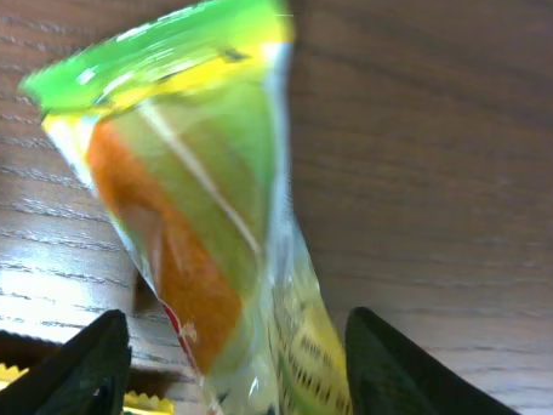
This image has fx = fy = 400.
In the photo, the packet at <164, 103> is found to the left of the gripper.
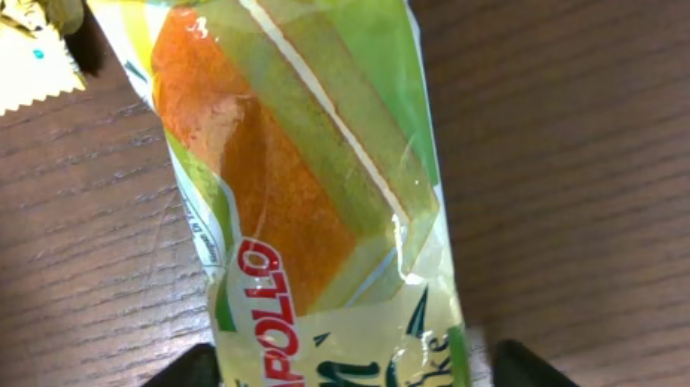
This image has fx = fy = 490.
In the photo, the packet at <260, 29> is found to the left of the gripper.
